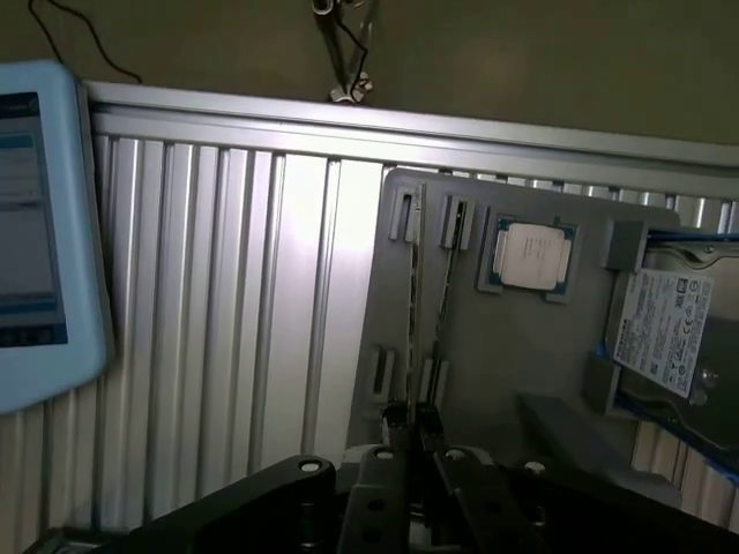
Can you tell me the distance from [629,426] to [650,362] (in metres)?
0.097

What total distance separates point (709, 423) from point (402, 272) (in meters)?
0.188

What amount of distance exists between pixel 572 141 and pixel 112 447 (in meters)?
0.403

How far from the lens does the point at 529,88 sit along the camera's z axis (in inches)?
44.78

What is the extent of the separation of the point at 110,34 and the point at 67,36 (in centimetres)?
10.9

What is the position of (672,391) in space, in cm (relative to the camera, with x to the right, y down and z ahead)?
(15.9, 5.8, 23.6)

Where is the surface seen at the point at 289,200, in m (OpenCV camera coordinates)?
(-0.056, -0.058, 0.323)

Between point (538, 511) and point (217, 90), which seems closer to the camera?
point (538, 511)

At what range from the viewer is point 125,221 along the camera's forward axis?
0.324 m

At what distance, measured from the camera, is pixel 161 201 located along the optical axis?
32.5 cm

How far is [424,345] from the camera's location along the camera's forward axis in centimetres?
32.0

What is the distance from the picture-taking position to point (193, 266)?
1.072 feet

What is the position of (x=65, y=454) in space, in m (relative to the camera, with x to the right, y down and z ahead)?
(-0.231, 0.131, 0.341)

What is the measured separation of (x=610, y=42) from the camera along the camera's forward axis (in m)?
1.130

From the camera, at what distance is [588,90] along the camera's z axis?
3.733 ft

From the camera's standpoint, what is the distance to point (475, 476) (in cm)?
9.8

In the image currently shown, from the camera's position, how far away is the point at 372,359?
1.037 feet

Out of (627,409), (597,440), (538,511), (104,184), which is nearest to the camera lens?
(538,511)

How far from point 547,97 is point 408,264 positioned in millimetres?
1030

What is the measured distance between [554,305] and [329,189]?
0.586ft

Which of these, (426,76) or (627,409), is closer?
(627,409)

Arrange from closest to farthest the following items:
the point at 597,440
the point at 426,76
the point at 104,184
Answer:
the point at 597,440 < the point at 104,184 < the point at 426,76
